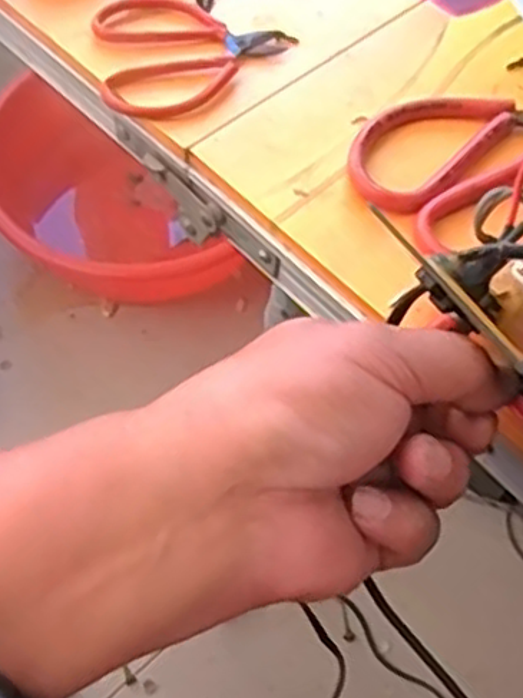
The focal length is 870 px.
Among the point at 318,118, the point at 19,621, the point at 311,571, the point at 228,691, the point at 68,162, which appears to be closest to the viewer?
the point at 19,621

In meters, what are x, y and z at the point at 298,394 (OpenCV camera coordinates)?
(0.010, 0.013, 0.245)

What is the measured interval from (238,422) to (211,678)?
0.64 meters

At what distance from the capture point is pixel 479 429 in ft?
0.95

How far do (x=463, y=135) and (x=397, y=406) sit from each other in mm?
227

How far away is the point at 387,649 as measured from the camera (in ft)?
2.78

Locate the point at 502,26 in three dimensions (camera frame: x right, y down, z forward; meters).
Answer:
(0.136, -0.182, 0.492)

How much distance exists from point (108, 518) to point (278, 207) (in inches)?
8.79

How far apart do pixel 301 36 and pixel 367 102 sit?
0.06m

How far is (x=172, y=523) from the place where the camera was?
239 mm

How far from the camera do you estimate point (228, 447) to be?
0.24 m

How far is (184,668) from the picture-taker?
0.81m

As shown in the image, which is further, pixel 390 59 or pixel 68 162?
pixel 68 162

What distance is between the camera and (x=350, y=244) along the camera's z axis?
41.1 cm

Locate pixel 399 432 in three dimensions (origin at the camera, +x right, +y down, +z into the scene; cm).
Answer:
(4.1, 2.5, 26.2)

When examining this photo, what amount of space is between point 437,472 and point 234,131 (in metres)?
0.24

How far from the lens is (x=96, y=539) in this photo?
0.766 feet

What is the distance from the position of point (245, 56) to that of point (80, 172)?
0.71 metres

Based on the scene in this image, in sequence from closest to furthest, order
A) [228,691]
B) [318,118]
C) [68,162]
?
[318,118], [228,691], [68,162]

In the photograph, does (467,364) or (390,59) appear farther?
(390,59)

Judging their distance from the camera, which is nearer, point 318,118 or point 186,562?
point 186,562

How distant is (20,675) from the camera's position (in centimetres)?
23.2

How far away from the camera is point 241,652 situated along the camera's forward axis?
81.8cm
